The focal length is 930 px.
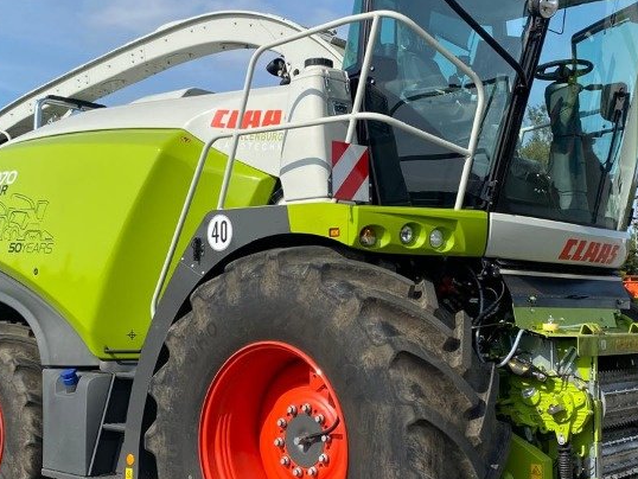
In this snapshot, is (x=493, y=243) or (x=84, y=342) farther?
(x=84, y=342)

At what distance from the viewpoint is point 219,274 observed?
14.9 feet

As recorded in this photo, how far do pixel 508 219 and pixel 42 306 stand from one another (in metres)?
3.11

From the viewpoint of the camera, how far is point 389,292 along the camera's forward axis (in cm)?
380

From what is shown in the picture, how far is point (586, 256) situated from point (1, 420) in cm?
365

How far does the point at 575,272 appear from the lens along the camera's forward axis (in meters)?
5.02

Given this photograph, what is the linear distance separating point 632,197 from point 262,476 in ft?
8.78

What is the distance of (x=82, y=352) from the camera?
18.5ft

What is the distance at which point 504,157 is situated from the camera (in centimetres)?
437

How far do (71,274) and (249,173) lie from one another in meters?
1.41

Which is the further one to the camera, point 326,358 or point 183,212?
point 183,212

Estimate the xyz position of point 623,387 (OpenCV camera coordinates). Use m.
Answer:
(1.45, 0.71, 4.42)

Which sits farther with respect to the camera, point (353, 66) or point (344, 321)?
point (353, 66)

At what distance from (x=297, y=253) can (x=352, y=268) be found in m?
0.38

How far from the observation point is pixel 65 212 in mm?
5927

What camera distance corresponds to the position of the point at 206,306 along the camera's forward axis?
4.36m

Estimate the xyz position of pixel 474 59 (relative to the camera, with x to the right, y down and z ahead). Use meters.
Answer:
(0.75, -0.87, 4.49)

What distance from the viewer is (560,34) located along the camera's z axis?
4.45 meters

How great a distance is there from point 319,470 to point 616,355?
1492mm

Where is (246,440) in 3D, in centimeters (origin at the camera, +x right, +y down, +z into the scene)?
(-35, 96, 447)

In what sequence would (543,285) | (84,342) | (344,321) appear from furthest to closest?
(84,342)
(543,285)
(344,321)

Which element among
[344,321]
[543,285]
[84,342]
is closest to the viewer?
[344,321]

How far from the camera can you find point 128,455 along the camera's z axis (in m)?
4.77
